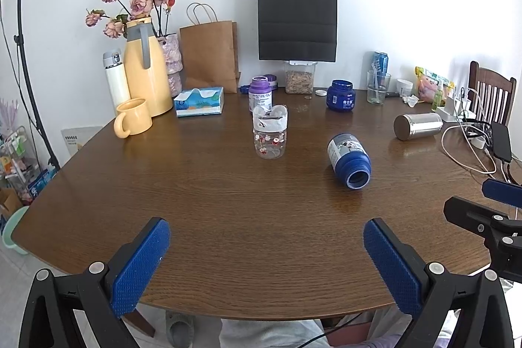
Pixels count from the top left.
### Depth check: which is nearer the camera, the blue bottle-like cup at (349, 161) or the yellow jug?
The blue bottle-like cup, I think.

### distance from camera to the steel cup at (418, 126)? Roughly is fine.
It's about 47 centimetres away.

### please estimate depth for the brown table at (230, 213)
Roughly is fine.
About 33 centimetres.

